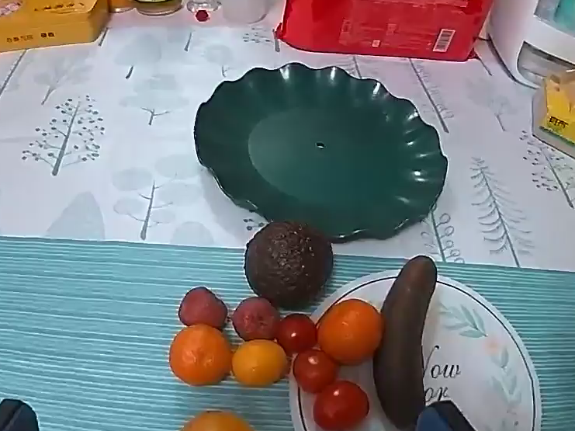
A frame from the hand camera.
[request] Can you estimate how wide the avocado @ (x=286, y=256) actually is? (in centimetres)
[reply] 6.0
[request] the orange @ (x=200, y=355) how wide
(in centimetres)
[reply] 3.9
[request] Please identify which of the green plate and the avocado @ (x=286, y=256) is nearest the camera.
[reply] avocado
